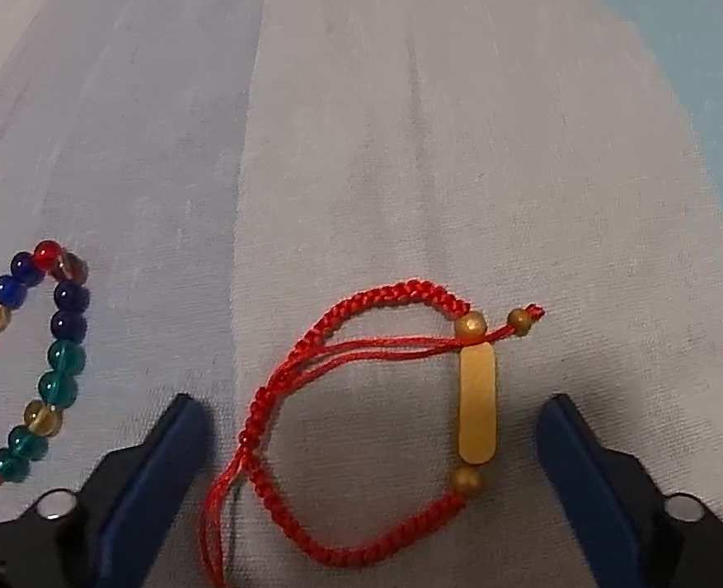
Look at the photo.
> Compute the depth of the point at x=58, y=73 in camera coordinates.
In this image, the depth of the point at x=58, y=73 is roughly 18.4 centimeters.
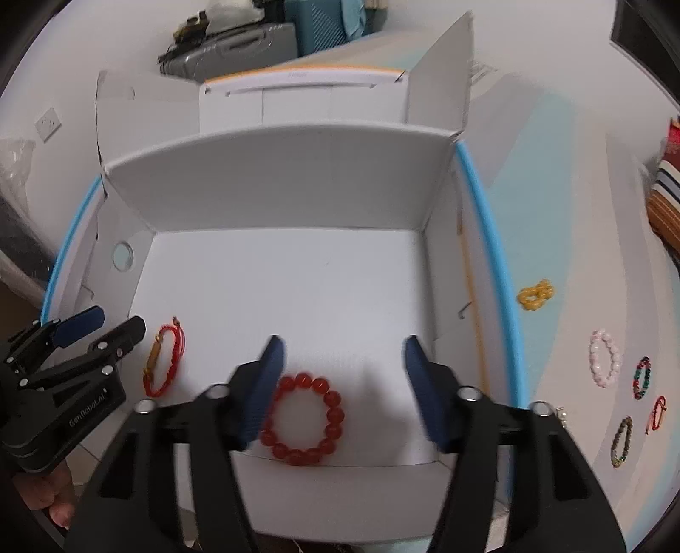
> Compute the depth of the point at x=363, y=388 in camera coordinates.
In this image, the depth of the point at x=363, y=388 is roughly 19.6 centimeters.
